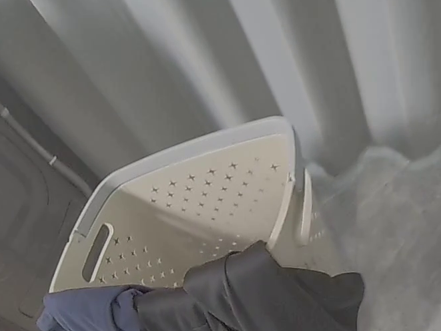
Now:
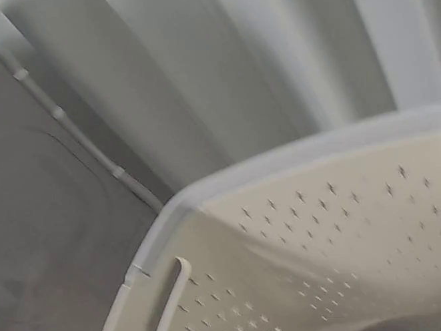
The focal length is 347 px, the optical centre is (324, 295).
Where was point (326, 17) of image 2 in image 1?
[217, 39]
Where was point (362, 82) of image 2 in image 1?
[246, 87]
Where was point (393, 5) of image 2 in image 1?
[266, 30]
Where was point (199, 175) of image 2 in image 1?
[121, 163]
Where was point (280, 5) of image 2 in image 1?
[181, 31]
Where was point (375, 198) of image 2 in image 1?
[241, 176]
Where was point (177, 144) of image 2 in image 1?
[100, 135]
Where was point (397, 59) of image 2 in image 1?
[273, 70]
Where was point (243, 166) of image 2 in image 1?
[151, 157]
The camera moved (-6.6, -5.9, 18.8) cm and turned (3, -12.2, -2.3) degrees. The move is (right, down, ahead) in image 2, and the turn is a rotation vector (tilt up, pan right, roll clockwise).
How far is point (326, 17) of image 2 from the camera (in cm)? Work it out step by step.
Match in image 1: (217, 39)
Lens distortion: too large to triangulate
Depth ≈ 43.8 cm
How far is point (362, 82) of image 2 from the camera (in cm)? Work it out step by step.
Match in image 1: (246, 87)
Lens distortion: too large to triangulate
Depth ≈ 53.1 cm
